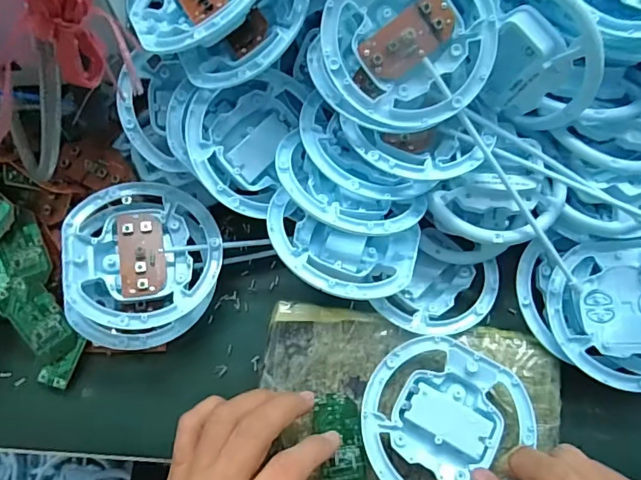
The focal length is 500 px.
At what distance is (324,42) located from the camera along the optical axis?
29.9cm

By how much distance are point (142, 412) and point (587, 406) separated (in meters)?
0.321

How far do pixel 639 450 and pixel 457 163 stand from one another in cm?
23.8

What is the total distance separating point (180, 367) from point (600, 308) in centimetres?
30.4

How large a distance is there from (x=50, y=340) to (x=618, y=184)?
412 millimetres

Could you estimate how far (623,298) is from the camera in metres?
0.345

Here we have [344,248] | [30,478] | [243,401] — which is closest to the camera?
[243,401]

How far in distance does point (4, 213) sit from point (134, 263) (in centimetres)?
10.7

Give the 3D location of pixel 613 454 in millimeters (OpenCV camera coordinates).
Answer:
(204, 149, 348)

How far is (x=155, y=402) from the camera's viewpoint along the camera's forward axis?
0.378 m

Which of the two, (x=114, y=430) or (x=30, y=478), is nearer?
(x=114, y=430)

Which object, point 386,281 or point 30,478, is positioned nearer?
point 386,281

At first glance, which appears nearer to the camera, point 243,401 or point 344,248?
point 243,401

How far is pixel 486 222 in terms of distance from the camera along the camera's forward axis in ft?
1.183

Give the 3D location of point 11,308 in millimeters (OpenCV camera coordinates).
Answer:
(-214, 47, 363)

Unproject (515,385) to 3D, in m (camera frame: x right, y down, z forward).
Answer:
(0.126, 0.094, 0.325)

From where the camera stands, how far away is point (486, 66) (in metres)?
0.302

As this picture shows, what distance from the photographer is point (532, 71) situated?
29.8 centimetres

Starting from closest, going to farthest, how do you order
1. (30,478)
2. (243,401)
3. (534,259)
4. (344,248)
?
(243,401)
(344,248)
(534,259)
(30,478)

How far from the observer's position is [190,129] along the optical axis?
1.068 feet

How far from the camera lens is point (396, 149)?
1.062 feet

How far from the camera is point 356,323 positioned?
14.21 inches

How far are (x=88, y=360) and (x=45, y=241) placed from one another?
0.300 feet
